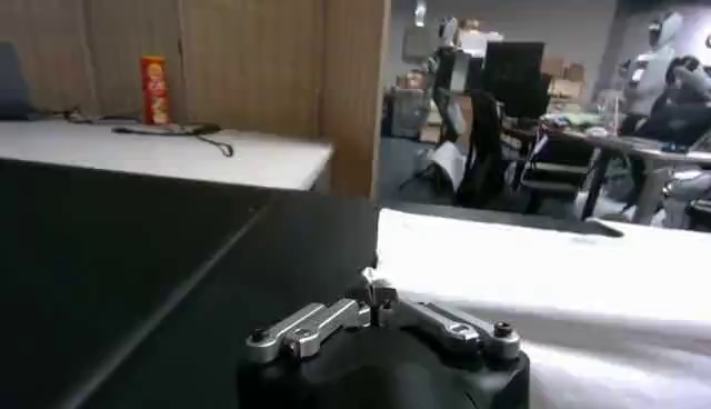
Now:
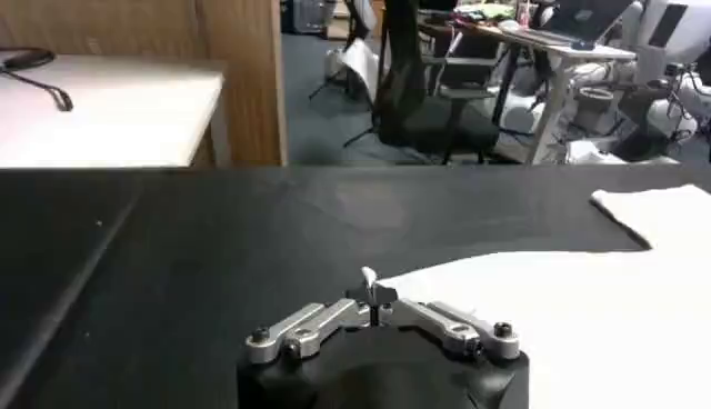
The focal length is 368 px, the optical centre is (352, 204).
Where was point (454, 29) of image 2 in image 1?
[539, 133]
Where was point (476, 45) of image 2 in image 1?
[565, 151]
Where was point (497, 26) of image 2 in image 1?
[584, 132]
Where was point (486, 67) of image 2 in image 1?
[578, 174]
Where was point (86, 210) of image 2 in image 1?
[242, 203]
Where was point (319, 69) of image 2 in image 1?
[409, 166]
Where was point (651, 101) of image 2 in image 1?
out of view
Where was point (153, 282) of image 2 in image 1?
[282, 240]
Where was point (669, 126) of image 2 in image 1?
out of view
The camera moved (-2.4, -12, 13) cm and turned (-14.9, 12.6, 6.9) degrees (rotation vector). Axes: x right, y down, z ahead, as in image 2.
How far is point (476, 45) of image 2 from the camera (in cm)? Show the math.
In image 1: (565, 151)
Lens distortion: small
With the camera's turn undone = (565, 151) rotated by (14.9, -12.6, -6.9) degrees = (467, 37)
Shift in x = 467 - 476 = -9 px, too small to triangulate
Depth ≈ 365.8 cm
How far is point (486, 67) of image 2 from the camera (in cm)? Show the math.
In image 1: (578, 174)
Lens distortion: small
With the camera's turn undone = (578, 174) rotated by (14.9, -12.6, -6.9) degrees = (478, 60)
Shift in x = 478 - 486 = -8 px, too small to triangulate
Depth ≈ 366.0 cm
